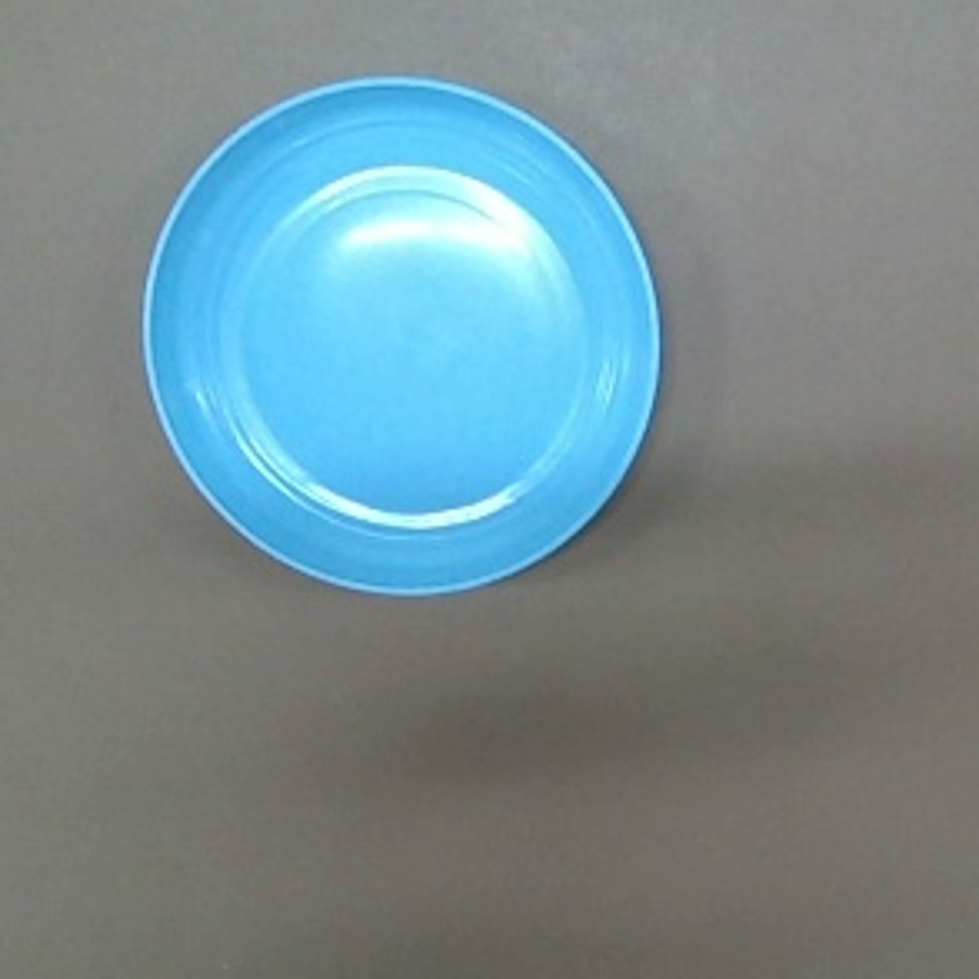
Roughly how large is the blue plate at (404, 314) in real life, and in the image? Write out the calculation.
Actual size: about 19.7 cm
Edges: (144, 337), (657, 337)
Size in the image = 657 - 144 = 513 px
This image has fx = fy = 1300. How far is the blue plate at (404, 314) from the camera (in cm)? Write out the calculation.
Distance from the camera = focal length * actual size / size in the image = 1300 * 19.7 / 513 = 49.9 cm
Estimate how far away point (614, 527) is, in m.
0.539
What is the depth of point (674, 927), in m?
0.576
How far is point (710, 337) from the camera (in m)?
0.523
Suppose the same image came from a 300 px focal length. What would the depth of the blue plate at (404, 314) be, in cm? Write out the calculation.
Distance from the camera = focal length * actual size / size in the image = 300 * 19.7 / 513 = 11.5 cm
